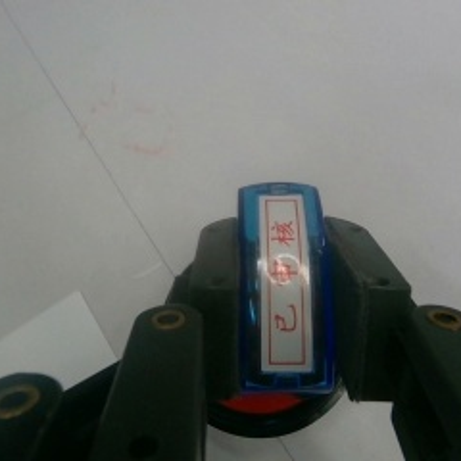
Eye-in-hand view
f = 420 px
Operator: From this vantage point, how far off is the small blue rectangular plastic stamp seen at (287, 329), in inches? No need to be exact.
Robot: About 3 in
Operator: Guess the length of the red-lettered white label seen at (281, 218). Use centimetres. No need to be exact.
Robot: About 4 cm
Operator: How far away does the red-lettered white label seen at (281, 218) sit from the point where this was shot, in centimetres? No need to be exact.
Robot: About 10 cm
